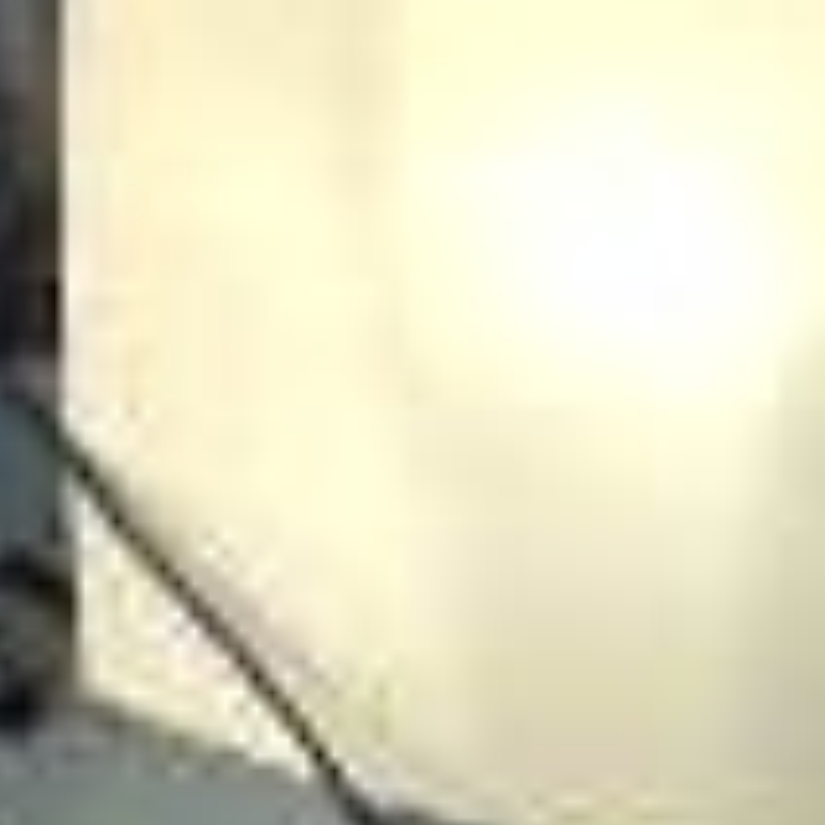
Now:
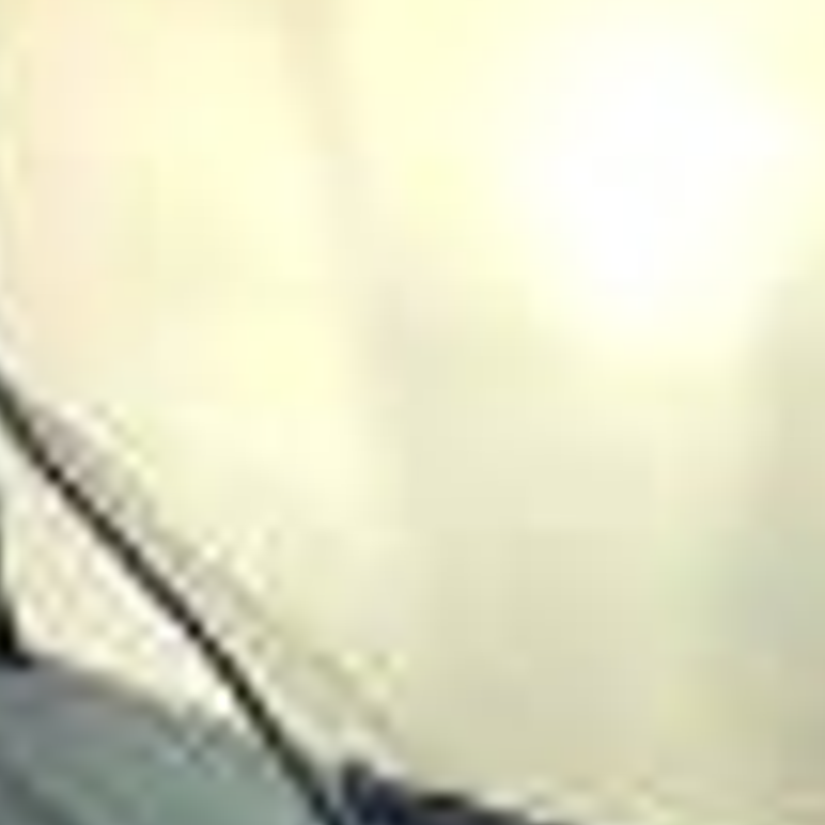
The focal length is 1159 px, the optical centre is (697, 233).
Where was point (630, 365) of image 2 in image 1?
[681, 444]
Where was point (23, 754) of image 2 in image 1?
out of view
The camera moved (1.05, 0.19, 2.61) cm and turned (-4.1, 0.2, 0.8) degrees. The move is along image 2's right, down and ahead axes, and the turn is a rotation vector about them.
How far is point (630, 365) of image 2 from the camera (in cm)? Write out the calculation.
Match in image 1: (681, 444)
Lens distortion: small
Corrected for the turn = (681, 444) rotated by (4.1, -0.2, -0.8) degrees = (679, 360)
Shift in x = 679 − 630 = 49 px
Pixels from centre = 679 − 697 = -18 px
Depth = (focal length × move right − pixels from centre × move ahead) / shift = (1159 × 1.05 − (-18) × 2.61) / 49 = (1216.95 − (-46.98)) / 49 = 1263.93 / 49 = 25.8 cm
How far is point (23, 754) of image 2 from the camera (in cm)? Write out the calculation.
Match in image 1: out of view, so can't triangulate
Depth ≈ 141.0 cm
